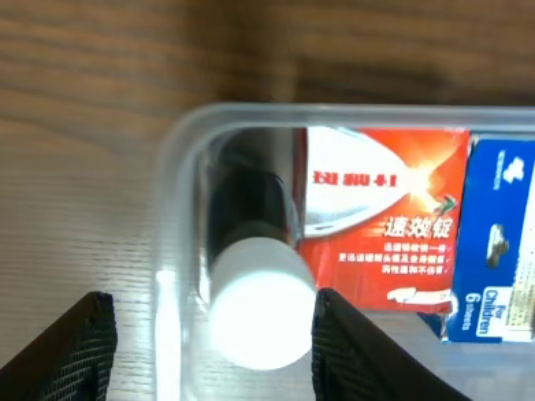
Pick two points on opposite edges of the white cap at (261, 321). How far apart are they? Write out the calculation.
Physical size ~ 3.5 cm
Opposite edges: (260, 369), (264, 237)
Apparent size = sqrt((264 - 260)**2 + (369 - 237)**2) = 132 px
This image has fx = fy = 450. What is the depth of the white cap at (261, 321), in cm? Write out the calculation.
Depth = focal length * physical size / apparent size = 450 * 3.5 / 132 = 11.9 cm
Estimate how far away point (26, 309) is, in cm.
23.5
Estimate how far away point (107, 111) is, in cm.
21.5
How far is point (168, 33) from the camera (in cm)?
20.8
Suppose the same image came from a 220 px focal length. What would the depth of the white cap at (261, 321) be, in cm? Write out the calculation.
Depth = focal length * physical size / apparent size = 220 * 3.5 / 132 = 5.8 cm
